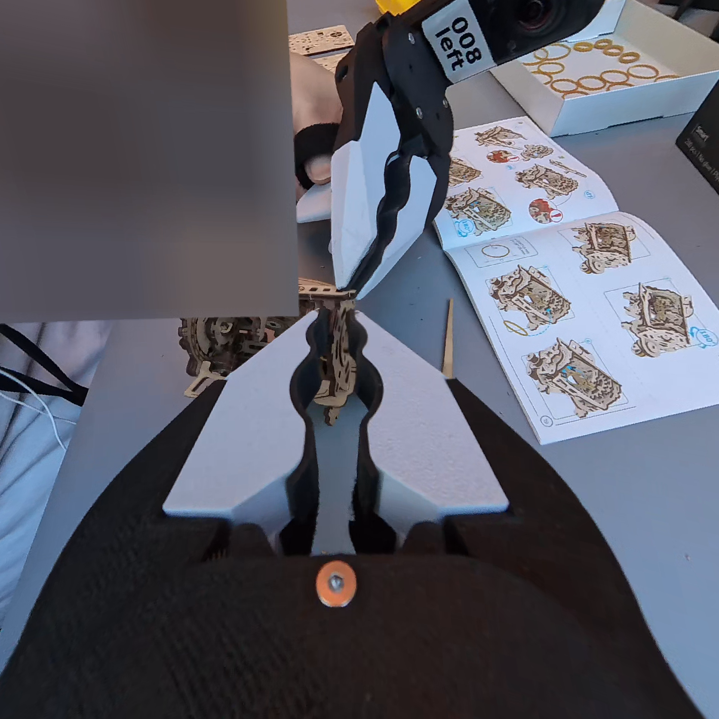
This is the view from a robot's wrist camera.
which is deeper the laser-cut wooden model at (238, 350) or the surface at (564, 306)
Of the pair the laser-cut wooden model at (238, 350) and the surface at (564, 306), the one farther out is the surface at (564, 306).
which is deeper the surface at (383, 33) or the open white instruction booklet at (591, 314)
Of the pair the surface at (383, 33) and the open white instruction booklet at (591, 314), the one farther out is the open white instruction booklet at (591, 314).
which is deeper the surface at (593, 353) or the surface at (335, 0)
Of the pair the surface at (593, 353) and the surface at (335, 0), the one farther out is the surface at (335, 0).
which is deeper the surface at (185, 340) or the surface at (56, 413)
Of the pair the surface at (185, 340) and the surface at (56, 413), the one farther out is the surface at (56, 413).
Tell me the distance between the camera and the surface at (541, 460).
From the viewpoint of this photo, the surface at (541, 460) is 7.6cm away.
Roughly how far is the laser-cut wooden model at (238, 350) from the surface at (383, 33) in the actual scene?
The straight-line distance between the laser-cut wooden model at (238, 350) and the surface at (383, 33) is 18.4cm.
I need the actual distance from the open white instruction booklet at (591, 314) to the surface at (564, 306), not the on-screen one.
Taking depth into account, the open white instruction booklet at (591, 314) and the surface at (564, 306) are 1.6cm apart.
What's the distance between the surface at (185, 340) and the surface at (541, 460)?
The 3D distance between the surface at (185, 340) and the surface at (541, 460) comes to 15.0cm.
